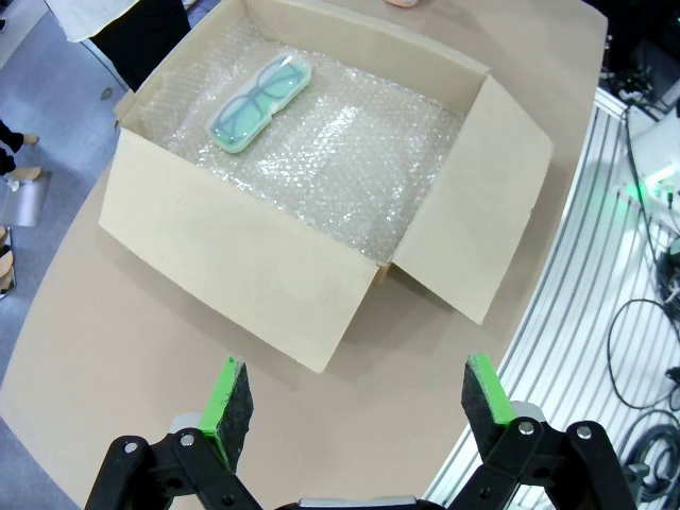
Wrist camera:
**Seen from the camera, which is farther off, pixel 286,493 or pixel 578,349?**
Pixel 578,349

**Compare the mint case near 257,103 with the metal rail near 574,320: which one is closer to the camera?**
The mint case

**Say the depth of pixel 221,364.**
16.7 inches

